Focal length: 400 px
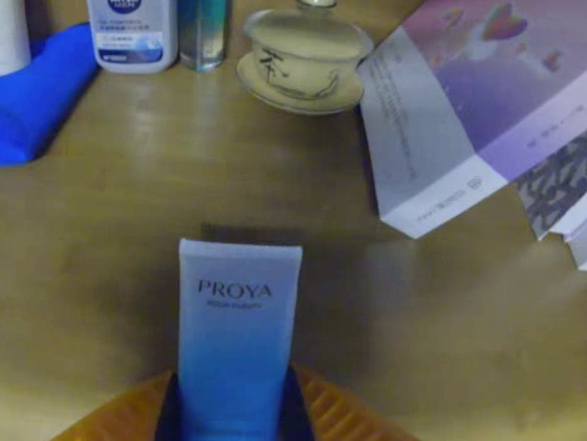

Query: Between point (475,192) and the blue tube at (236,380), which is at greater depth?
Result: point (475,192)
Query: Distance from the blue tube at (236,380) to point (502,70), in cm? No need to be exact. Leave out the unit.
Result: 18
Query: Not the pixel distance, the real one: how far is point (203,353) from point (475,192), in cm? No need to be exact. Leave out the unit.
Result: 14
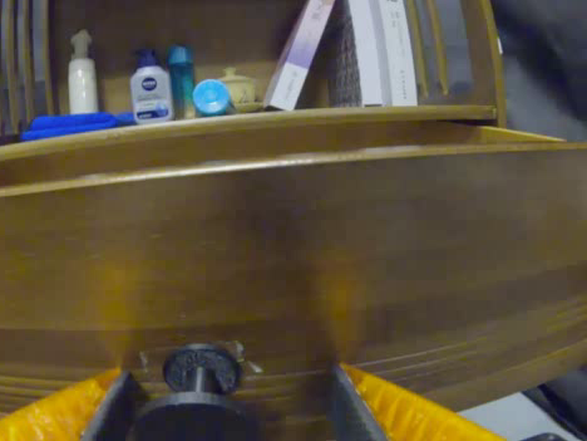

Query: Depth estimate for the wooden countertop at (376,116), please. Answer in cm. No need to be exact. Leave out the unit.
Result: 32
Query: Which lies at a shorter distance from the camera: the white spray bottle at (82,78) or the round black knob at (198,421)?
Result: round black knob
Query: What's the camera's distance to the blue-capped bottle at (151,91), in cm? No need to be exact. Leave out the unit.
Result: 54
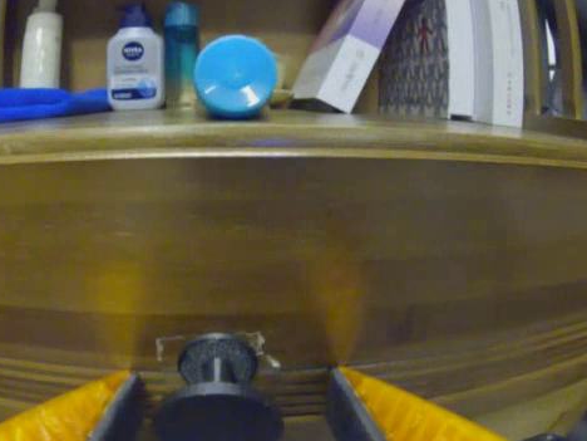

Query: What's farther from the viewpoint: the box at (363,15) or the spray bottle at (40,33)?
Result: spray bottle
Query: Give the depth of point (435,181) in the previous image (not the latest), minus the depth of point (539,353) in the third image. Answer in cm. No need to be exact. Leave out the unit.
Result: -4
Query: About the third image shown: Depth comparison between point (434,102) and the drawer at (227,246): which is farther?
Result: point (434,102)
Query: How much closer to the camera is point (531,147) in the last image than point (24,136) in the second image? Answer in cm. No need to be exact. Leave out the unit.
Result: 31
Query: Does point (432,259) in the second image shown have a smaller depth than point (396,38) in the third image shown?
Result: Yes
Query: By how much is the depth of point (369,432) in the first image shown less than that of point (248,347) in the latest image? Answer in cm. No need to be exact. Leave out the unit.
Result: 4
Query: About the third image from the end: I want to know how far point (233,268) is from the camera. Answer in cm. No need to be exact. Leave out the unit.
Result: 13
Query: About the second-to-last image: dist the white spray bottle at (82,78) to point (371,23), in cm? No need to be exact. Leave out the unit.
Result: 44
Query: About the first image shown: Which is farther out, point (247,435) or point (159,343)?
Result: point (159,343)
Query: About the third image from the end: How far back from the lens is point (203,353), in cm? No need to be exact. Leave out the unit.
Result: 12
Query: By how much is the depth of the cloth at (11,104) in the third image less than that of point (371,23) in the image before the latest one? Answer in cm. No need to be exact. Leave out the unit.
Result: 18
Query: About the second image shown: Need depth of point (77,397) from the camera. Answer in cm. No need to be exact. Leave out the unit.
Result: 11
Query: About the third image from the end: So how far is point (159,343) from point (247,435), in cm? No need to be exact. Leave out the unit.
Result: 6
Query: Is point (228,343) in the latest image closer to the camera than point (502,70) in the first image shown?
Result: Yes
